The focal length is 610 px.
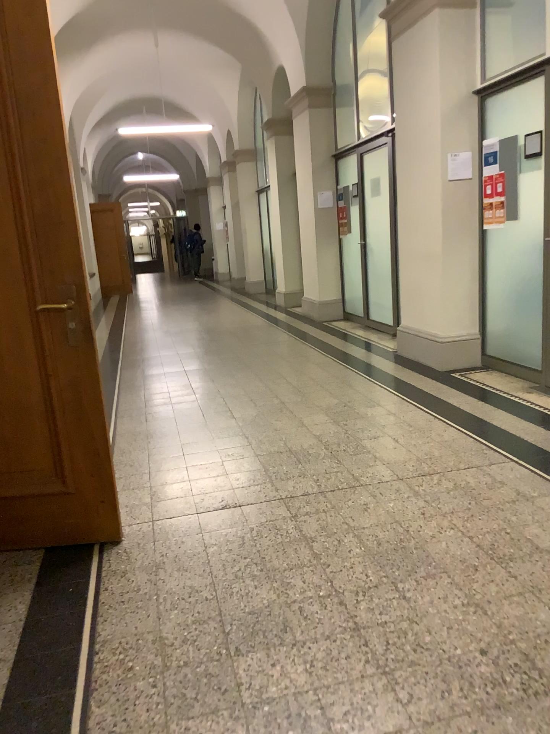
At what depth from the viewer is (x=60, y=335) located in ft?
7.67

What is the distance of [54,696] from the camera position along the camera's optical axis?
5.57 feet

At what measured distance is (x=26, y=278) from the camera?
91.7 inches

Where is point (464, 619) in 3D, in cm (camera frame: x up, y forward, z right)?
(-81, 190, 59)

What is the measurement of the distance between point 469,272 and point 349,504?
2899mm

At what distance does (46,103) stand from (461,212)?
3.62 m

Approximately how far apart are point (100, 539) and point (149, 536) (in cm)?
20

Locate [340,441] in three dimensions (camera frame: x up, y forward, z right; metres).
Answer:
(-0.49, 3.60, 0.40)

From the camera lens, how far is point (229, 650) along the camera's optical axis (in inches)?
71.8

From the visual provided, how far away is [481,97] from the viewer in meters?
4.68

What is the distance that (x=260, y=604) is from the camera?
2.04 m

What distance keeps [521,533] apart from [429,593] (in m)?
0.57

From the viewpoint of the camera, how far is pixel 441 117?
483 cm

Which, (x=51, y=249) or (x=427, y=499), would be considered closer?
(x=51, y=249)

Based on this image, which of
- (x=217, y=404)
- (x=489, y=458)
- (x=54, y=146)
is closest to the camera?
(x=54, y=146)

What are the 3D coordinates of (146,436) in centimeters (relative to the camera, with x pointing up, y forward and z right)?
(-49, 387, -81)

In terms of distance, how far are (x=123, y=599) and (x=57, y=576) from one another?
34cm

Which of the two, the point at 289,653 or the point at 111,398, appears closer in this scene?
the point at 289,653

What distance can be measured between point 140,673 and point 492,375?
12.0ft

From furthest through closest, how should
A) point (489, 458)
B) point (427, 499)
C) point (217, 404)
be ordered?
point (217, 404) > point (489, 458) > point (427, 499)

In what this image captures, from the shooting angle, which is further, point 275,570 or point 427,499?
point 427,499

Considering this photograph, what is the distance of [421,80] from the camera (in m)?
4.80

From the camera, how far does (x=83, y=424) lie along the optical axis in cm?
243
